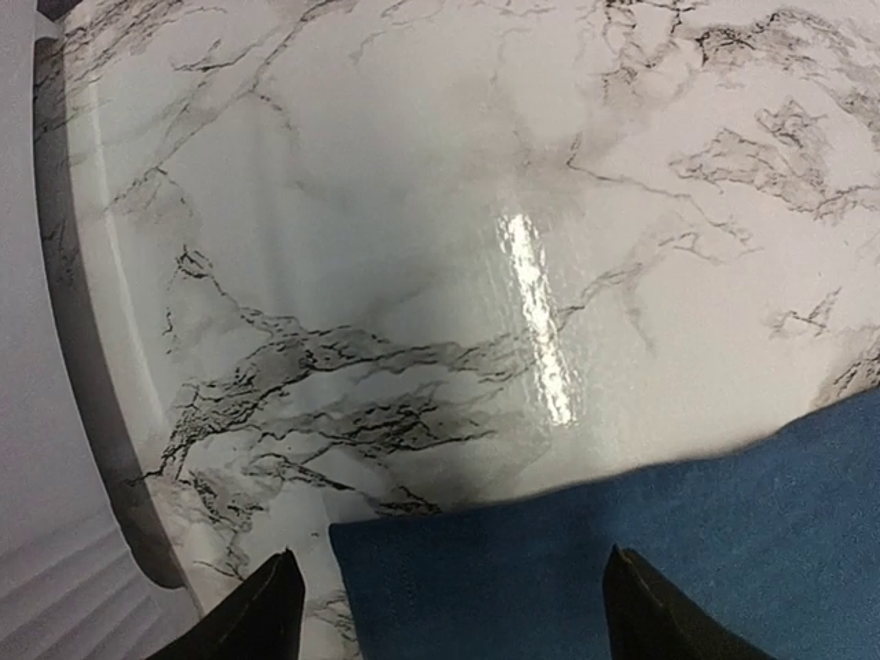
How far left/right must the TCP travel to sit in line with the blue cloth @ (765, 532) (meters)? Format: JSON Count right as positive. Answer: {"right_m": 0.105}
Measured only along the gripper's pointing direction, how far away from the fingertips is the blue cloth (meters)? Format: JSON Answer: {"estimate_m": 0.021}
